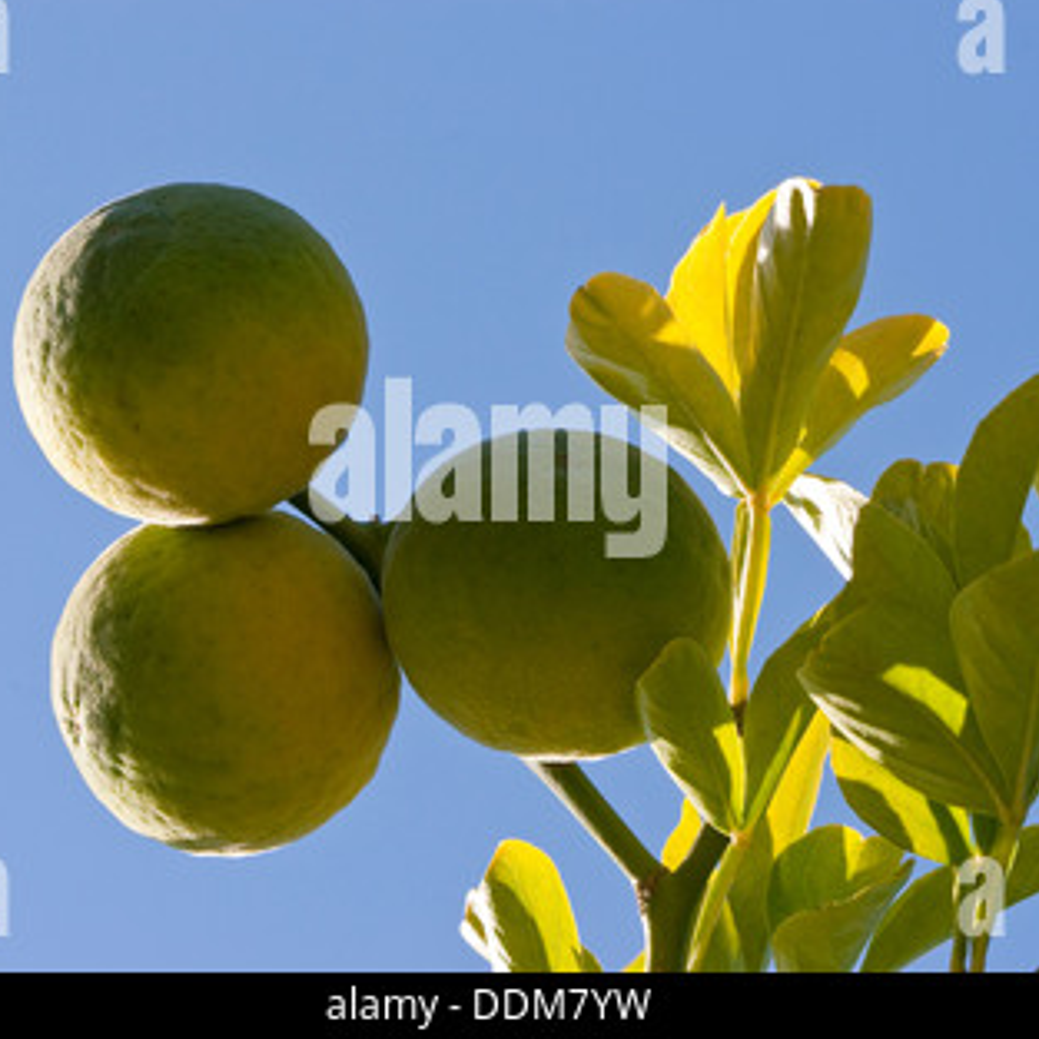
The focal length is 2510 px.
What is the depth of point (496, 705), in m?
0.31
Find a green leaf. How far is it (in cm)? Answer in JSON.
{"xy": [798, 313], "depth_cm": 28.1}
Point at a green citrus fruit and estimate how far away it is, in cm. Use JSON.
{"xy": [187, 353], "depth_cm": 31.0}
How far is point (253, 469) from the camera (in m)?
0.32
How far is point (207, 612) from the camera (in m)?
0.32
